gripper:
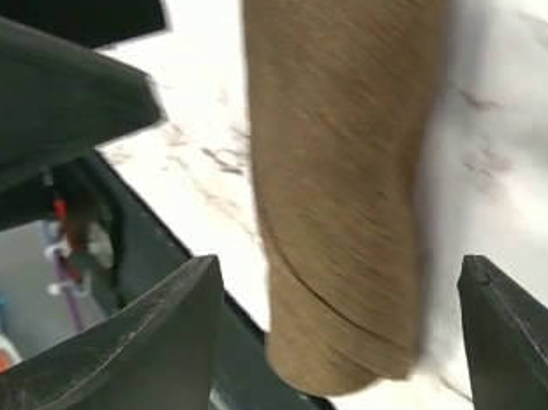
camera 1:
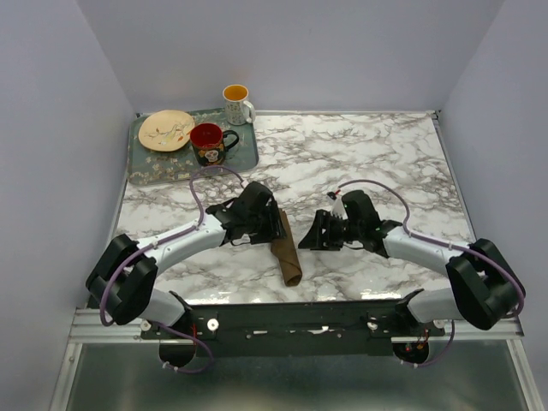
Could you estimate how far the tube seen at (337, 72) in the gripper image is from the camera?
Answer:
6.6 in
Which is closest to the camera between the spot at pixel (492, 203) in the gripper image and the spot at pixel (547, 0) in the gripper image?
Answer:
the spot at pixel (547, 0) in the gripper image
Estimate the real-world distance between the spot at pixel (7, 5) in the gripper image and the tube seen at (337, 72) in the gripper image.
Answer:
3.5 in
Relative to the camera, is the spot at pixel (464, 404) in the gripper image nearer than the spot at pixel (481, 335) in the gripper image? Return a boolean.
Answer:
false
